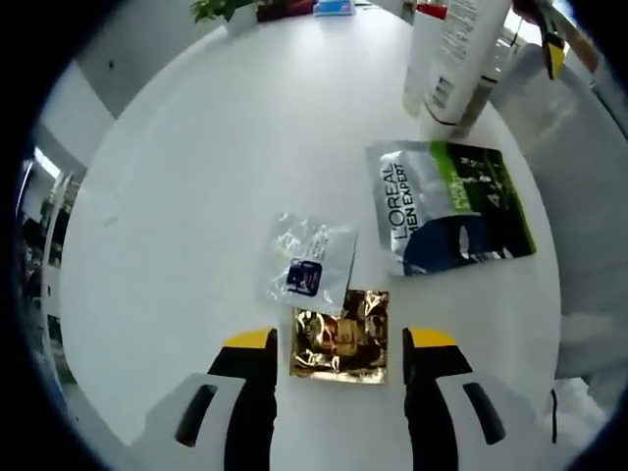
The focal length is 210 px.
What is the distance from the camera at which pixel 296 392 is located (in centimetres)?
11.7

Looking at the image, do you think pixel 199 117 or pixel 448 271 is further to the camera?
pixel 199 117

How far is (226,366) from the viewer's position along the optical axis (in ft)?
0.22

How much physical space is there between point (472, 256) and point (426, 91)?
5.56 inches

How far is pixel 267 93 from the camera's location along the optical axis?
0.695ft

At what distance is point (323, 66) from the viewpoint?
0.743 ft

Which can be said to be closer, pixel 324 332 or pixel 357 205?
pixel 324 332

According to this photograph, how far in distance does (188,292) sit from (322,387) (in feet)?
0.43

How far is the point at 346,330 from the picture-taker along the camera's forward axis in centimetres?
12.8

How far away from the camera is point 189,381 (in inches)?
2.07

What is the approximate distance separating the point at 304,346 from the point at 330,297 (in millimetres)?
38

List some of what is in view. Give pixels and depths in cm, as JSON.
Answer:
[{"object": "gold foil sachet", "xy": [341, 336], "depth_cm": 12.7}, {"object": "small silver sachet", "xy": [308, 260], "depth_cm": 14.4}]

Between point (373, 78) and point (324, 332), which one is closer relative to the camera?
point (324, 332)

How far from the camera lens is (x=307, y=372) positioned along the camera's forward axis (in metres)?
0.12

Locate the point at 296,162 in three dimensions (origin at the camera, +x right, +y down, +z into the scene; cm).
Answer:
(-3.2, -6.9, 17.0)

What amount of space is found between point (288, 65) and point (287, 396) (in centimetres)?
41.3

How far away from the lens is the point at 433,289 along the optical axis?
0.431ft

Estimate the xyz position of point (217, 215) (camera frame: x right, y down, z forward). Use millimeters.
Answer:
(-101, -23, 161)
